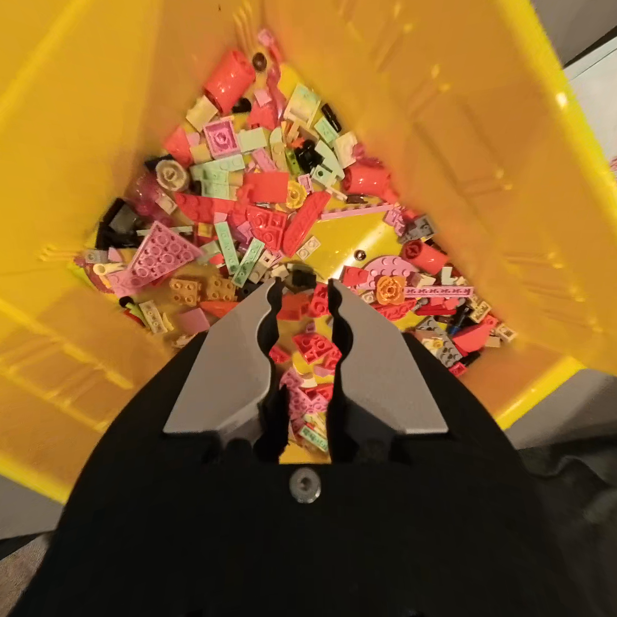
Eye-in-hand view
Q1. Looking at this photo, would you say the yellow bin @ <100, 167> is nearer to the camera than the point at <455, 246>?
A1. yes

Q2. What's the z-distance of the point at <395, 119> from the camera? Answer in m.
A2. 0.126 m

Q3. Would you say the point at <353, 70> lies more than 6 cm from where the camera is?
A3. yes

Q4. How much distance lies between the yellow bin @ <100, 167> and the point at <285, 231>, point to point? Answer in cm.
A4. 9.8 cm

